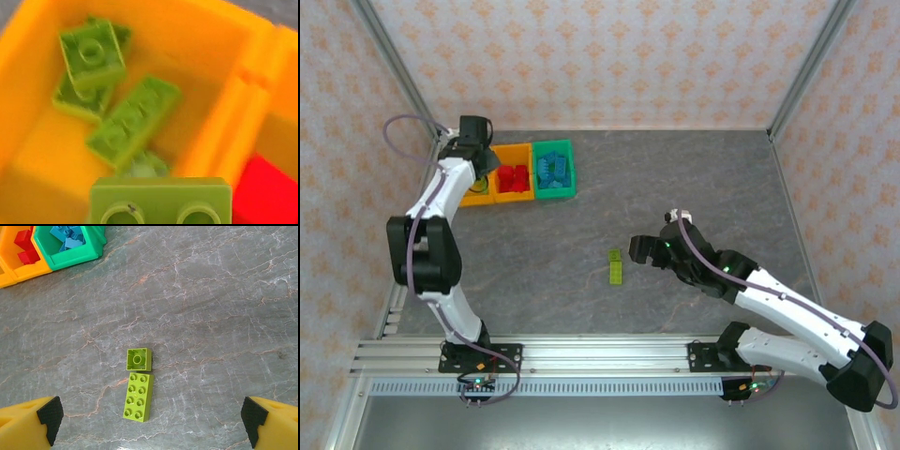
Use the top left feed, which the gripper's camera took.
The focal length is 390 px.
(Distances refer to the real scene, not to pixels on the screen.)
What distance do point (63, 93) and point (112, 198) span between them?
0.167m

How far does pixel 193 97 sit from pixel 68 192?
0.104 meters

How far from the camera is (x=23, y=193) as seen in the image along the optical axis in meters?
0.240

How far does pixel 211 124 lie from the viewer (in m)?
0.183

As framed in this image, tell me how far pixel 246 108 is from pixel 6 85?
0.394 feet

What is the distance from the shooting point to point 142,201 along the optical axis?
3.19 inches

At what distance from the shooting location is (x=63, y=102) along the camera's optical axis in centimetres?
24.0

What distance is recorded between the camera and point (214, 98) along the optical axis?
0.867ft

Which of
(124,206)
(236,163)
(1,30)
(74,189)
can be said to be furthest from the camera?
(1,30)

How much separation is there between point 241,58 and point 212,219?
12.9 centimetres

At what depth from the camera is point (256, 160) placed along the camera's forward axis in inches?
7.79

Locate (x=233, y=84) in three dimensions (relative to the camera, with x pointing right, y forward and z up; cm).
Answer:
(4.1, 18.9, 1.3)

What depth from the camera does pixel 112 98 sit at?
253mm

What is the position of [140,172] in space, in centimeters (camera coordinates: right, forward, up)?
(-0.5, 23.4, -3.7)

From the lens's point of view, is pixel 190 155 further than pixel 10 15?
No

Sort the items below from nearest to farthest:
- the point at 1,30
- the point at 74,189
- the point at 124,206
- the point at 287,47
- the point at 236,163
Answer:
the point at 124,206
the point at 236,163
the point at 287,47
the point at 74,189
the point at 1,30

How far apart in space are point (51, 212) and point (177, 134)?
3.74 inches

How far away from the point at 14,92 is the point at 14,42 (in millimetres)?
30

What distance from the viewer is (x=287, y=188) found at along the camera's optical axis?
19.4 centimetres

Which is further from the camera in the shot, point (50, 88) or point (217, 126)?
point (50, 88)

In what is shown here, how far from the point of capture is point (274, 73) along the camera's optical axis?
0.628ft

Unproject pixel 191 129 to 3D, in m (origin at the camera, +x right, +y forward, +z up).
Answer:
(0.028, 0.258, -0.012)

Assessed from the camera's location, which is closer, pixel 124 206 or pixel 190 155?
pixel 124 206
